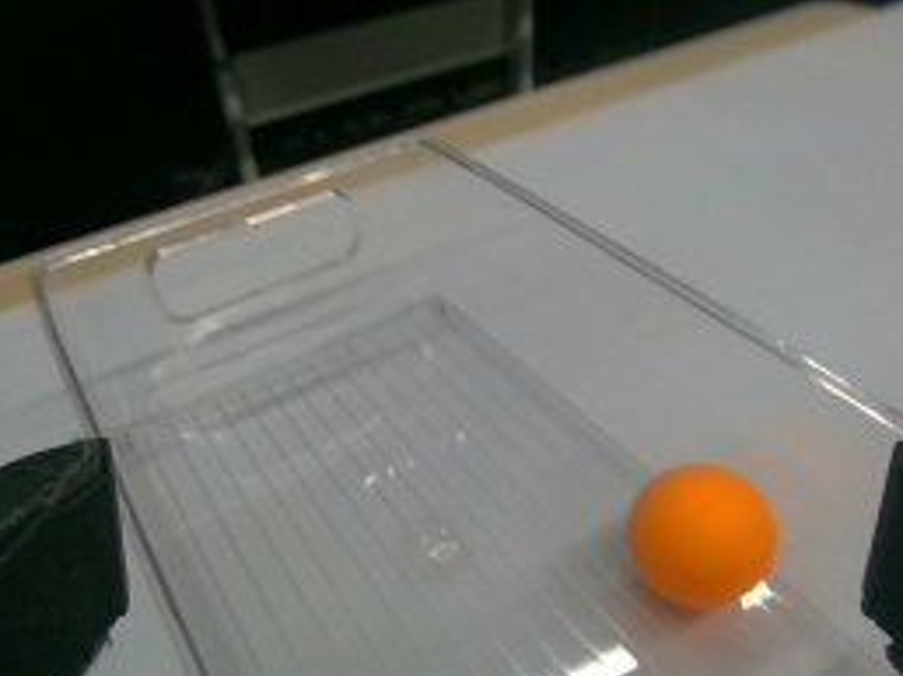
farther one between the tray and the orange ball:
tray
width (the orange ball) (m):
0.039
